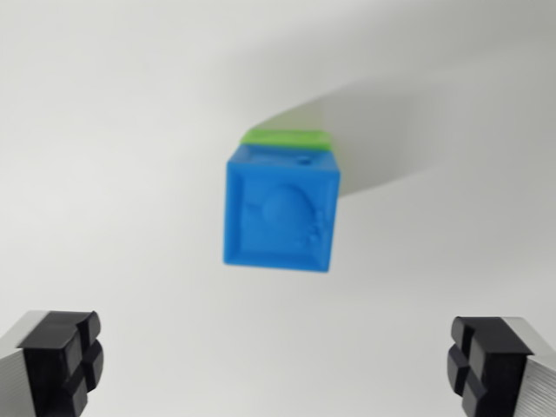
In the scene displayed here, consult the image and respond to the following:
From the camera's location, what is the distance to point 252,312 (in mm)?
347

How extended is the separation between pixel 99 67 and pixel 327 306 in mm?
237

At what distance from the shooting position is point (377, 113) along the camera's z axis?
0.987 feet

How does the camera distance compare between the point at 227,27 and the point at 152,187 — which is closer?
the point at 227,27

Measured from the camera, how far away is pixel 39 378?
9.0 centimetres

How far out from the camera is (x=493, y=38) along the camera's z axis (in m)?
0.29

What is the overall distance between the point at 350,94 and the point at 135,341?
0.25m

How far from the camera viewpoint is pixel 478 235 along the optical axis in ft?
1.07

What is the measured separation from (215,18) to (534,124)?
22.5 centimetres

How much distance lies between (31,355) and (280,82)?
24.2 cm

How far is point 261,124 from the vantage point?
30.4 cm

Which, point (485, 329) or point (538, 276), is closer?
point (485, 329)

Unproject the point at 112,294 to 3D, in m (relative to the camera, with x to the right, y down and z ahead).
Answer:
(-0.134, 0.066, 0.344)

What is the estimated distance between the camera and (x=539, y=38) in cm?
28.7

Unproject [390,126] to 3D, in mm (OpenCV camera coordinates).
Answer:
(73, -58, 303)

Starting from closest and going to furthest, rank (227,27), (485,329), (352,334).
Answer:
1. (485,329)
2. (227,27)
3. (352,334)

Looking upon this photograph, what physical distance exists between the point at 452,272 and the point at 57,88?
311 mm

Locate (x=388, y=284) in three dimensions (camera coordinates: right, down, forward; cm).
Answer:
(8.0, 5.7, 33.9)

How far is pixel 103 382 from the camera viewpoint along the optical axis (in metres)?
0.37

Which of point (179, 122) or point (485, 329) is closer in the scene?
point (485, 329)

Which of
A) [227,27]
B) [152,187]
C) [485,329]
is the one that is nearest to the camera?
[485,329]

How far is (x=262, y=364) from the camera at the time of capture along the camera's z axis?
361 millimetres
